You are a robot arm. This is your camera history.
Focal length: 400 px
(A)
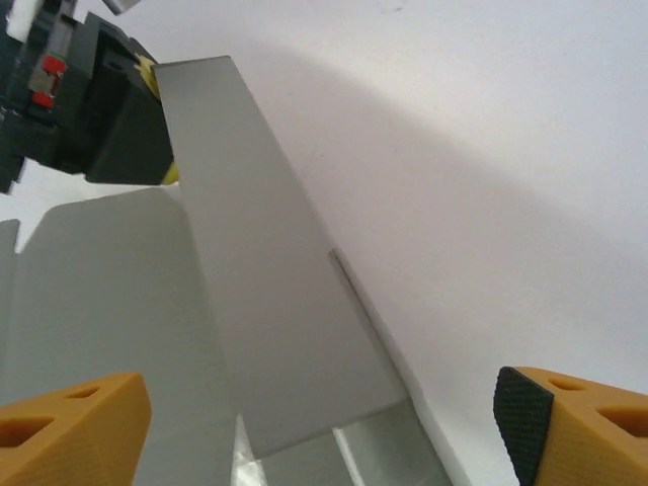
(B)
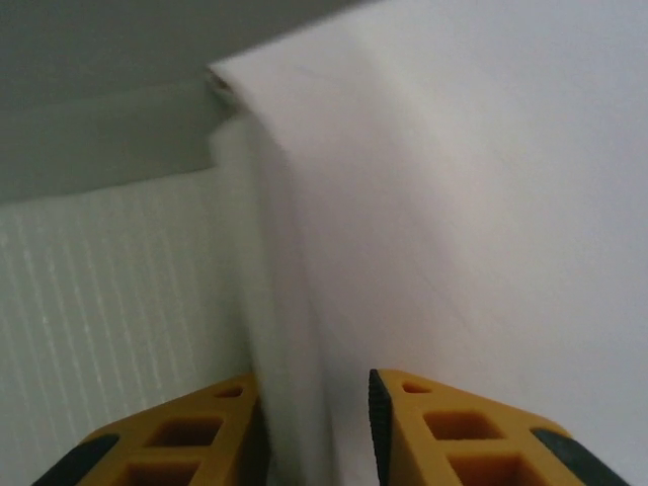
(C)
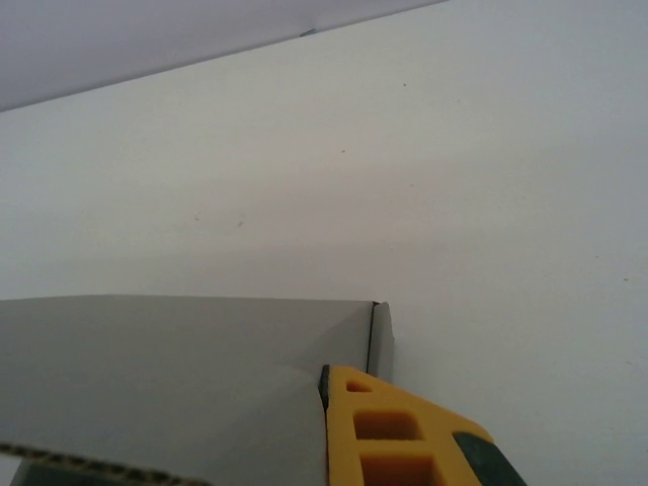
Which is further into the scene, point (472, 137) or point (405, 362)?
Point (472, 137)
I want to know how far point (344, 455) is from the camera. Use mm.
Approximately 59 mm
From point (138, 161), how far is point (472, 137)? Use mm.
Approximately 270 mm
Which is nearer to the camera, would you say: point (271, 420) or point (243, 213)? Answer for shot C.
Point (271, 420)
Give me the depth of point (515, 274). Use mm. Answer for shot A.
Approximately 227 mm
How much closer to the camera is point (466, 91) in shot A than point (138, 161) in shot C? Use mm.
79 mm
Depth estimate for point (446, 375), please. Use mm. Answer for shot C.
Approximately 181 mm
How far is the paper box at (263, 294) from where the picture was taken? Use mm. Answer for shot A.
Approximately 115 mm
